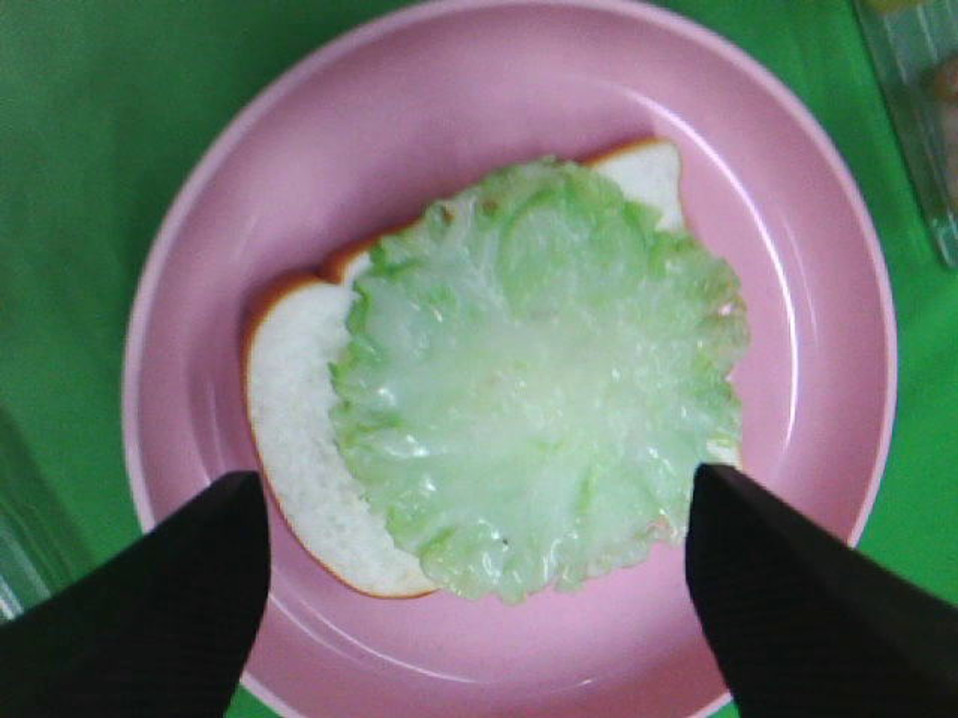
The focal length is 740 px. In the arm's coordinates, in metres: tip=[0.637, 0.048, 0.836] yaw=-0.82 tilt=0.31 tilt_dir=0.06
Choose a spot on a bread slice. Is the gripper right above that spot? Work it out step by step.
Bread slice: at (297, 328)
Going straight down, the gripper lands at: (415, 413)
Offset right in the picture ~ -0.029 m
Offset up in the picture ~ 0.022 m
Picture right, in the arm's axes = (cos(yaw), sin(yaw)) = (cos(-0.82), sin(-0.82)) = (0.682, -0.731)
Picture up, in the arm's axes = (-sin(yaw), cos(yaw)) = (0.731, 0.682)
Move = offset right * picture right + offset up * picture up = -0.029 * (0.682, -0.731) + 0.022 * (0.731, 0.682) = (-0.004, 0.036) m
New position = tip + move = (0.637, 0.048) + (-0.004, 0.036) = (0.633, 0.084) m
Length of the move = sqrt((-0.004)**2 + 0.036**2) = 0.036 m
Lined up (within 0.02 m)? 0.036 >= 0.02, so no
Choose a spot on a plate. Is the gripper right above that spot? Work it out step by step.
Plate: at (437, 93)
Going straight down, the gripper lands at: (415, 413)
Offset right in the picture ~ 0.007 m
Offset up in the picture ~ 0.082 m
Picture right, in the arm's axes = (cos(yaw), sin(yaw)) = (cos(-0.82), sin(-0.82)) = (0.682, -0.731)
Picture up, in the arm's axes = (-sin(yaw), cos(yaw)) = (0.731, 0.682)
Move = offset right * picture right + offset up * picture up = 0.007 * (0.682, -0.731) + 0.082 * (0.731, 0.682) = (0.065, 0.051) m
New position = tip + move = (0.637, 0.048) + (0.065, 0.051) = (0.702, 0.099) m
Length of the move = sqrt(0.065**2 + 0.051**2) = 0.083 m
Lined up (within 0.02 m)? 0.083 >= 0.02, so no
